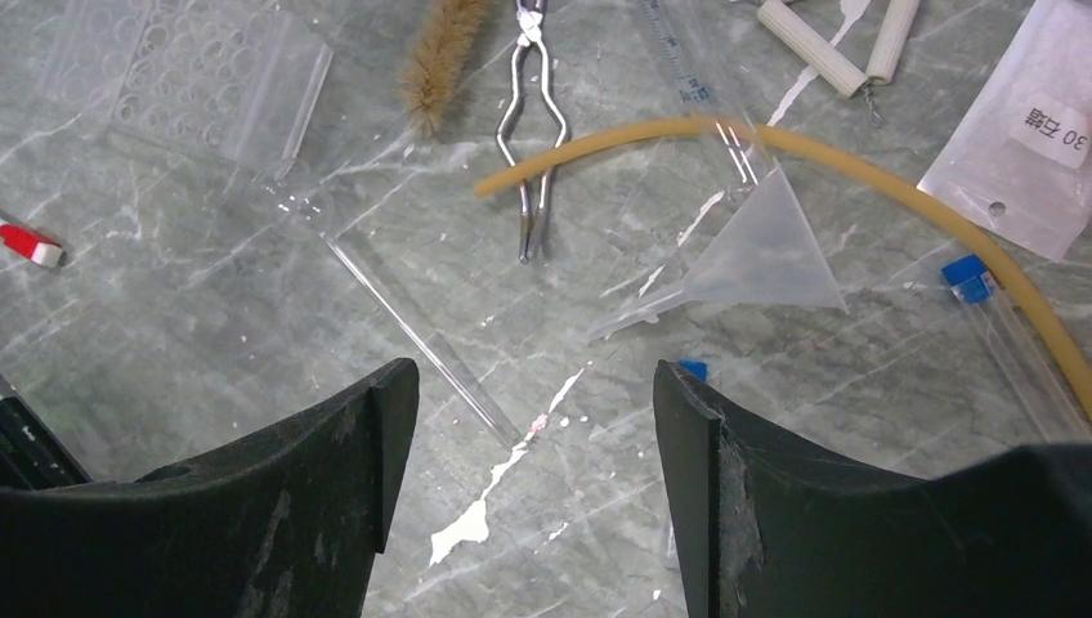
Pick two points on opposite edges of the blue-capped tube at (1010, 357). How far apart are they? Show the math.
Real size ~ 1.5 cm
Edge pixels: (998, 365), (1033, 344)
Apparent size = sqrt((1033 - 998)**2 + (365 - 344)**2) = 41 px
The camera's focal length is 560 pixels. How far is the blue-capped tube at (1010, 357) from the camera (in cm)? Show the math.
Distance from the camera = focal length * real size / apparent size = 560 * 1.5 / 41 = 20.5 cm
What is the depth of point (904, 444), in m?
0.221
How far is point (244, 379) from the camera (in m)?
0.288
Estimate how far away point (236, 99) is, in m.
0.305
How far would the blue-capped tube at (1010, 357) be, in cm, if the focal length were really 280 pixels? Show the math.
Distance from the camera = focal length * real size / apparent size = 280 * 1.5 / 41 = 10.2 cm
